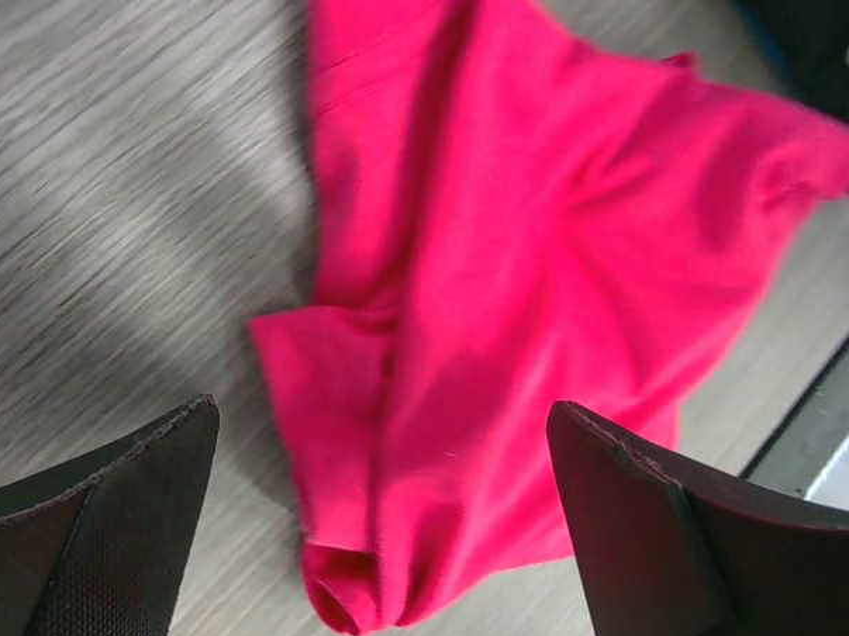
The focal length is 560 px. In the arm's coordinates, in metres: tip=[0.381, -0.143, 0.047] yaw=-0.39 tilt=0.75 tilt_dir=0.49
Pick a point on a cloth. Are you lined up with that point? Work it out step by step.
Cloth: at (559, 218)
Going straight down, the gripper lands at: (384, 406)
Offset right in the image ≈ 0.065 m
Offset up in the image ≈ 0.046 m
Image right, in the arm's axes = (cos(yaw), sin(yaw)) = (cos(-0.39), sin(-0.39)) = (0.925, -0.380)
Image up, in the arm's axes = (-sin(yaw), cos(yaw)) = (0.380, 0.925)
Move = offset right × image right + offset up × image up = 0.065 × (0.925, -0.380) + 0.046 × (0.380, 0.925) = (0.078, 0.018) m
Goal = tip + move = (0.381, -0.143) + (0.078, 0.018) = (0.459, -0.125) m
Distance to move = √(0.078² + 0.018²) = 0.080 m
Lined up (within 0.02 m)? 0.080 ≥ 0.02, so no
